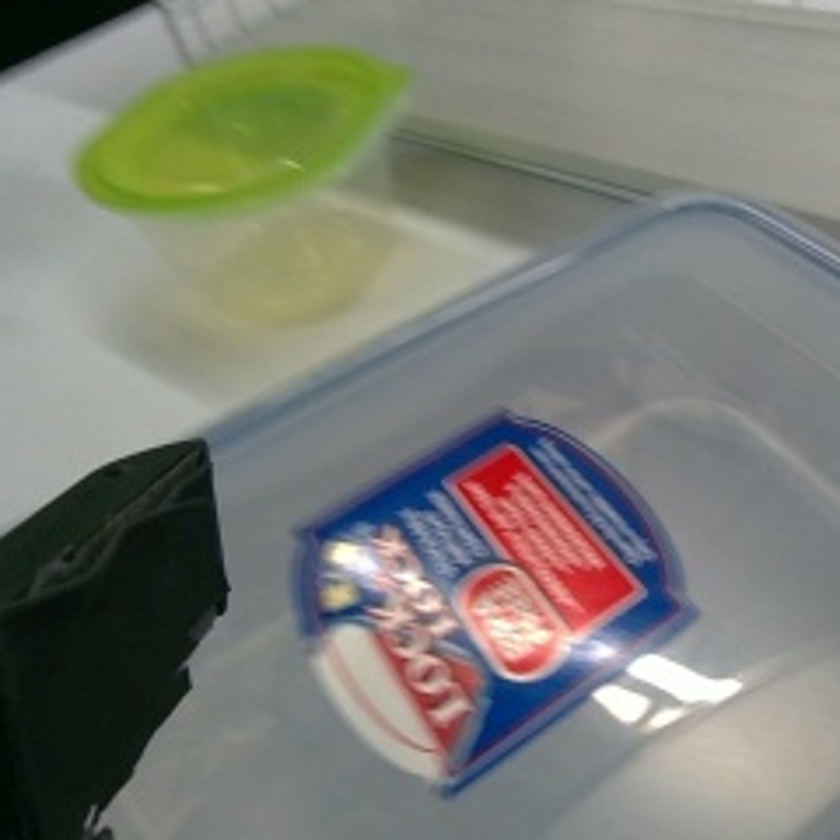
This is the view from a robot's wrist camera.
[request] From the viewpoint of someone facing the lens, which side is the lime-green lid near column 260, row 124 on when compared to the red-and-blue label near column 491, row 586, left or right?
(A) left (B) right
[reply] B
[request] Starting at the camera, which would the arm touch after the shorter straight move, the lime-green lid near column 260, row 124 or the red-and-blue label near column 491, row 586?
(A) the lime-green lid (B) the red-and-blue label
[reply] B
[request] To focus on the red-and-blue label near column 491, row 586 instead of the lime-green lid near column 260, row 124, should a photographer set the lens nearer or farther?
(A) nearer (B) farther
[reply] A
